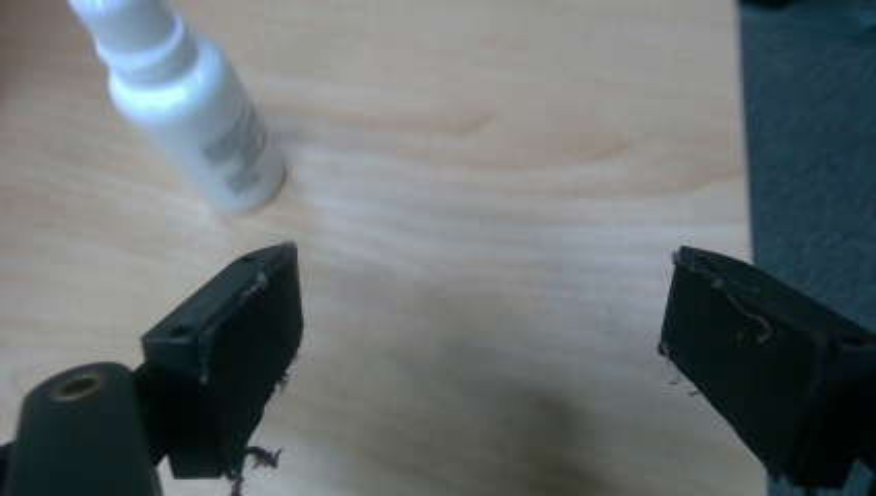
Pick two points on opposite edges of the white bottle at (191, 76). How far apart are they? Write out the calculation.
Physical span ≈ 2.8 cm
Edges: (141, 127), (220, 48)
Span in pixels = √((220 − 141)² + (127 − 48)²) = 112 px
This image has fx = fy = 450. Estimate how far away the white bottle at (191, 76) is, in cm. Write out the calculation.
Depth = focal length × physical span ÷ span in pixels = 450 × 2.8 ÷ 112 = 11.2 cm
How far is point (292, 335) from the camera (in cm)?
9.1
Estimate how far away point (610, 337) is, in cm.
13.6
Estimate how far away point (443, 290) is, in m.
0.14
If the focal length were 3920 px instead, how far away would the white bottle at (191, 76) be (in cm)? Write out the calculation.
Depth = focal length × physical span ÷ span in pixels = 3920 × 2.8 ÷ 112 = 98.0 cm
